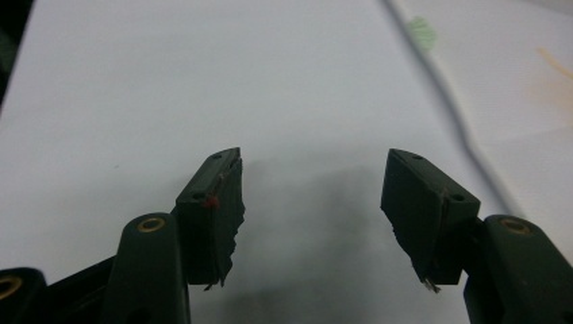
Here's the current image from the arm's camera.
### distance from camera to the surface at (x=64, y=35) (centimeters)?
17.1

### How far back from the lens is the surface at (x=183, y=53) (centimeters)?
16.4

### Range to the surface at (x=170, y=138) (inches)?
5.5

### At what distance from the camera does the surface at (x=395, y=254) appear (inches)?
4.5

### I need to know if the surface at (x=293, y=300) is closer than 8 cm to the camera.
no

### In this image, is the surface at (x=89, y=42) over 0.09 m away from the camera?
yes

